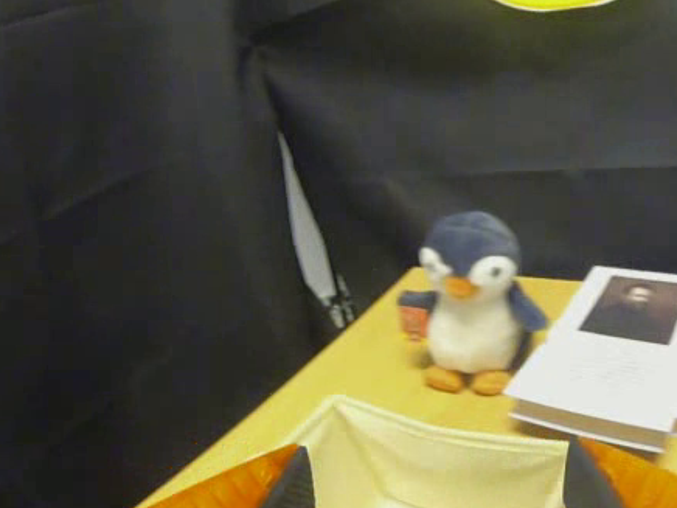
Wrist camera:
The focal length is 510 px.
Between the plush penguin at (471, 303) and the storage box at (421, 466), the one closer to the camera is the storage box.
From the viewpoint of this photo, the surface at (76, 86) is 31 in away.
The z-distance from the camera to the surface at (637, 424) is 14 in.
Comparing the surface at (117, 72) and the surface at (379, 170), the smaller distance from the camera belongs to the surface at (117, 72).
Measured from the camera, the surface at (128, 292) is 36 in away.
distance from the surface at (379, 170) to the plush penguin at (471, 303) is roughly 21 in
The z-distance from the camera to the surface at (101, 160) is 33 in.
